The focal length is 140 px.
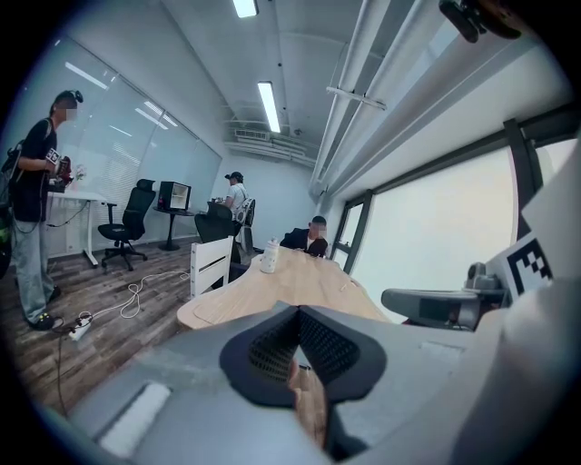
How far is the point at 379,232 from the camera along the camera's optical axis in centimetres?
138.2

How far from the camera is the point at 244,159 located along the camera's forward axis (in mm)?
3557

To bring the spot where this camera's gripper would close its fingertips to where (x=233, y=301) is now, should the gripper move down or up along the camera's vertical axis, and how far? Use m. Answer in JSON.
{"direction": "down", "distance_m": 0.158}

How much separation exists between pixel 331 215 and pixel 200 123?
11.253ft

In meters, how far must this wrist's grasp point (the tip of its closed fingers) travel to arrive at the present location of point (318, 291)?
0.591

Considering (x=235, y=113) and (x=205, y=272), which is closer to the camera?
(x=205, y=272)

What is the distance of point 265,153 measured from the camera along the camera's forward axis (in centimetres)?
328.5

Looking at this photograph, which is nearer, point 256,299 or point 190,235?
point 256,299

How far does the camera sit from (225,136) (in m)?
3.063

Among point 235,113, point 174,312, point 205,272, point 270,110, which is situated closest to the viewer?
point 205,272

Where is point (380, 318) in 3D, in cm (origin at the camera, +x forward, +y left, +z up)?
(47.9, -38.0, -36.2)

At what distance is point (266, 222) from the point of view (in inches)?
142.67

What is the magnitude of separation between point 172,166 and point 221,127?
5.553 ft

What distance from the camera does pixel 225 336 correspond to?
6.2 centimetres

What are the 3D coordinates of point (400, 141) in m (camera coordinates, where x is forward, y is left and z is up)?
(0.691, -0.747, 0.650)

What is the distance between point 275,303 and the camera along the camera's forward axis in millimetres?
433

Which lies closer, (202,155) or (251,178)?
(202,155)

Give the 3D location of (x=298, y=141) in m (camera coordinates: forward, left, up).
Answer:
(2.996, -0.130, 2.317)

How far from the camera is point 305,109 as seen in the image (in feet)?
6.728

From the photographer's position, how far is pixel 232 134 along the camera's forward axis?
3206 mm

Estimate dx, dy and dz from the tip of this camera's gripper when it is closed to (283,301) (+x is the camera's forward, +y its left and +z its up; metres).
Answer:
(0.370, 0.042, -0.194)

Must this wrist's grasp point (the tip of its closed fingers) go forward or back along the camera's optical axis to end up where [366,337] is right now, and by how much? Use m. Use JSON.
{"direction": "back", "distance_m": 0.055}

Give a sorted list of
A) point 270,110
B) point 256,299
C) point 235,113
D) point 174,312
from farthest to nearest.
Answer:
point 235,113 > point 270,110 > point 174,312 > point 256,299

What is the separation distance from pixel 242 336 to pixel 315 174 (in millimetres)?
2523

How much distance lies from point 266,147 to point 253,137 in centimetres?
41.2

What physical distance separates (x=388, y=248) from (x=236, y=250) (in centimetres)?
150.4

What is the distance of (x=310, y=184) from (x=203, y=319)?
316.7 centimetres
